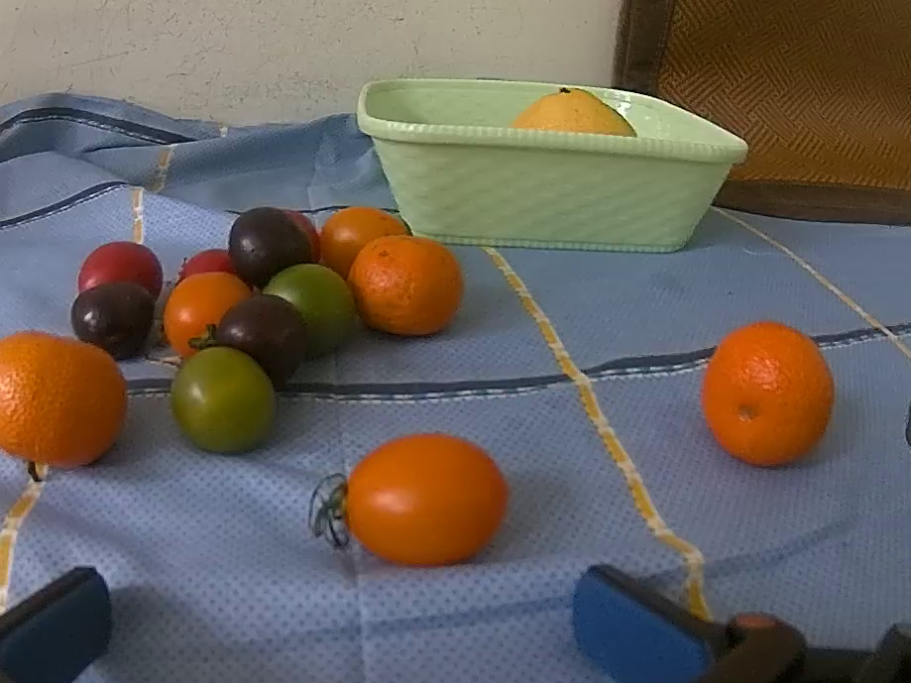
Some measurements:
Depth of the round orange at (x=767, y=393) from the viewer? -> Depth: 16.8 cm.
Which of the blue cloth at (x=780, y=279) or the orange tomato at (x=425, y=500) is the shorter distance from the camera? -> The nearer one is the orange tomato.
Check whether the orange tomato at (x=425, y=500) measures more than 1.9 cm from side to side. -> Yes.
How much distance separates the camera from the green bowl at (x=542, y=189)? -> I'd say 28.6 cm.
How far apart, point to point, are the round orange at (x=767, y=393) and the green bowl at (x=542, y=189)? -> Straight line: 14.7 cm.
